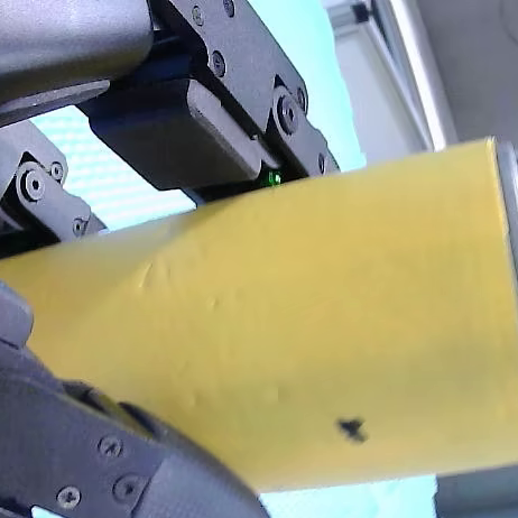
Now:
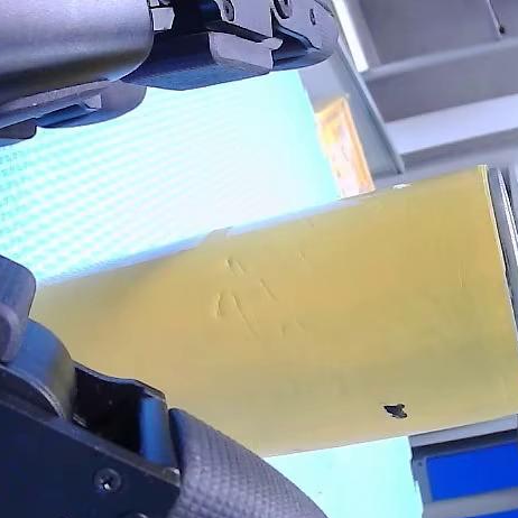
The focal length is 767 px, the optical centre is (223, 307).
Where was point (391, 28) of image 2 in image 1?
[474, 121]
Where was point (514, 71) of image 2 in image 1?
out of view
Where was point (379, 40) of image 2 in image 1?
[461, 134]
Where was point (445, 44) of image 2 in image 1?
out of view
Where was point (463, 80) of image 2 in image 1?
out of view
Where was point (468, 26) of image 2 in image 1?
out of view
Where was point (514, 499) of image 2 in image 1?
out of view
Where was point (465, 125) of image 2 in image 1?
out of view
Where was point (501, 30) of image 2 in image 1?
out of view
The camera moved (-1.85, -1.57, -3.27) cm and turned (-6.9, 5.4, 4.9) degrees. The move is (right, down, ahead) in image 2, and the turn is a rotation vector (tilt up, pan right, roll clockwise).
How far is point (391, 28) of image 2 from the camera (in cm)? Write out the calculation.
Same point in image 1: (474, 121)
Lens distortion: too large to triangulate
Depth by eye ≈ 218.1 cm
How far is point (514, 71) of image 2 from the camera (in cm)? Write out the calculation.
Same point in image 1: out of view, so can't triangulate
Depth by eye ≈ 213.9 cm
